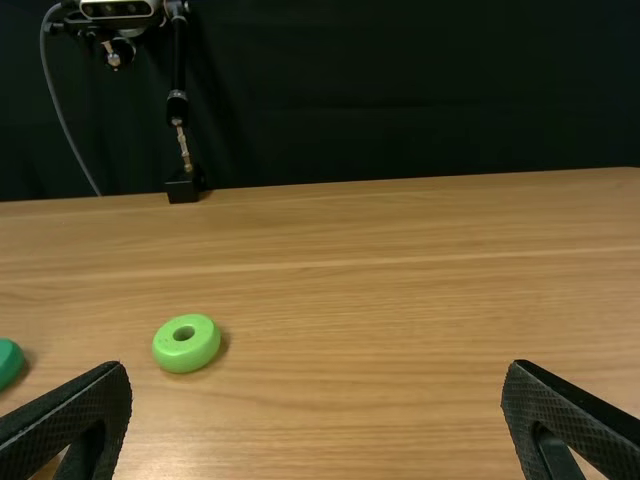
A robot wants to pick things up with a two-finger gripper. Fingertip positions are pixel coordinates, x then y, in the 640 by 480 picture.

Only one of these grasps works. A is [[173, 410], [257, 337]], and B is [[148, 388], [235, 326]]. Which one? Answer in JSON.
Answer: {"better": "B", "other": "misses"}

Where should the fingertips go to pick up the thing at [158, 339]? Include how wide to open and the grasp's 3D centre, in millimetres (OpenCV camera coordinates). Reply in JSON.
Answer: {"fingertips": [[142, 366], [232, 332]], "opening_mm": 74, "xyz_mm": [-102, 88, 319]}

